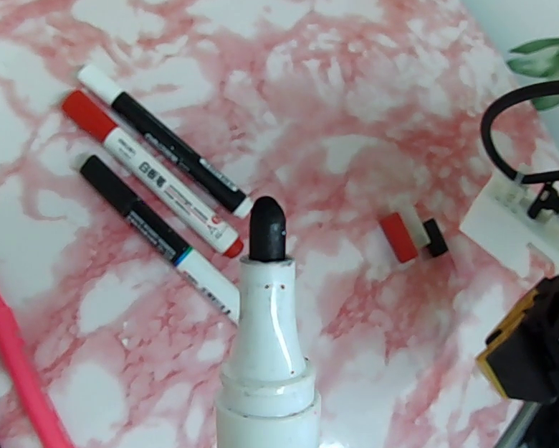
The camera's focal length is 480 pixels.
Distance of point <30, 433> from the lens (cm)? Say it as you would aloud.
twenty-one centimetres

Please report the distance between the lens and point <53, 147>. Give it in cm. Say it as you would aloud.
twenty-seven centimetres

From the camera, how far is point <240, 159> (cm)? Say it as you would aloud.
thirty-three centimetres

How far away does point <168, 384> sit from the point where this was shot (cm)? Say it as you would aloud.
twenty-five centimetres

Between point <384, 244> and point <77, 347>, which is further from where the shot was taken?
point <384, 244>

